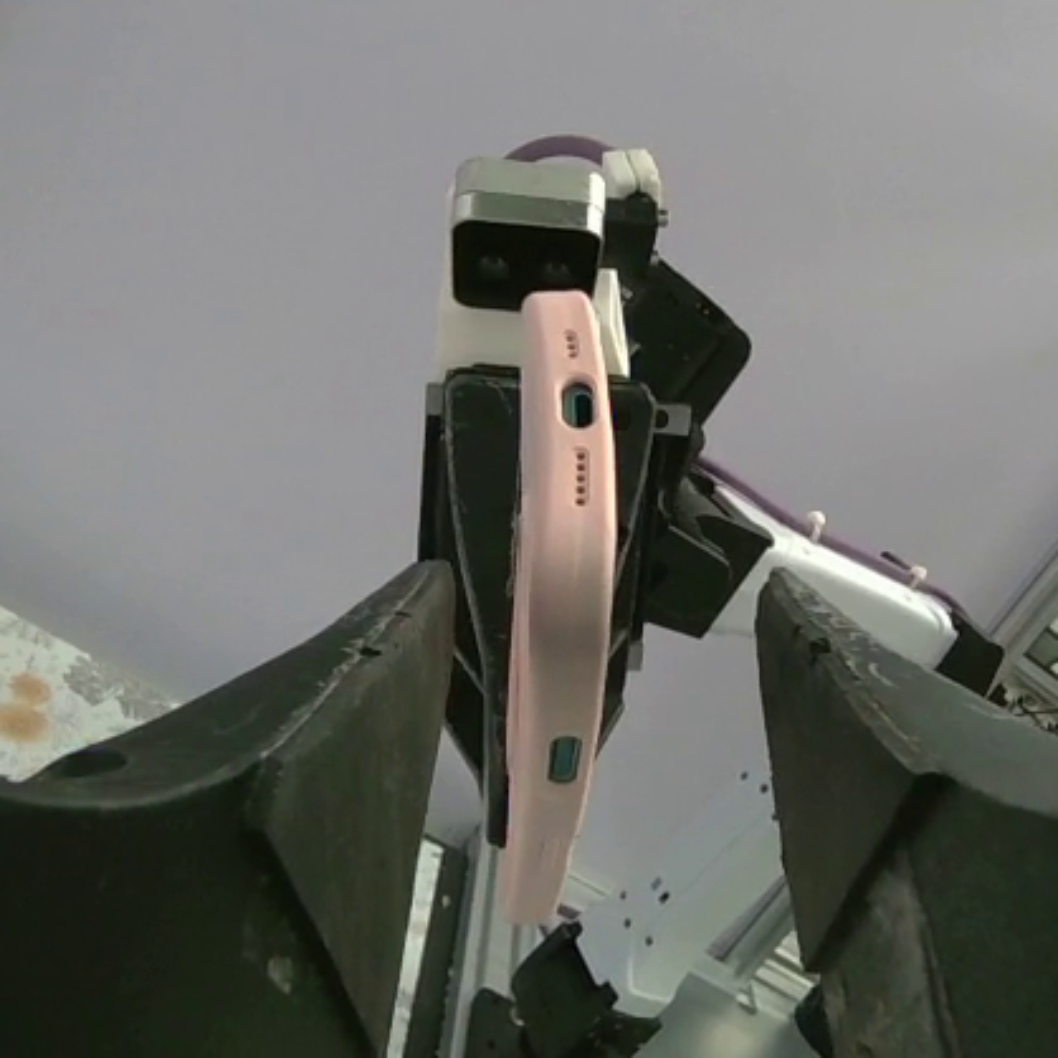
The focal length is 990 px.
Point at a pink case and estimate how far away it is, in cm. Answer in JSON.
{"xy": [570, 507], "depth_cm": 15.0}
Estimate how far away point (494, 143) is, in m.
0.793
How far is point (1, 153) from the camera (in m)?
0.786
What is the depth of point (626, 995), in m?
0.595
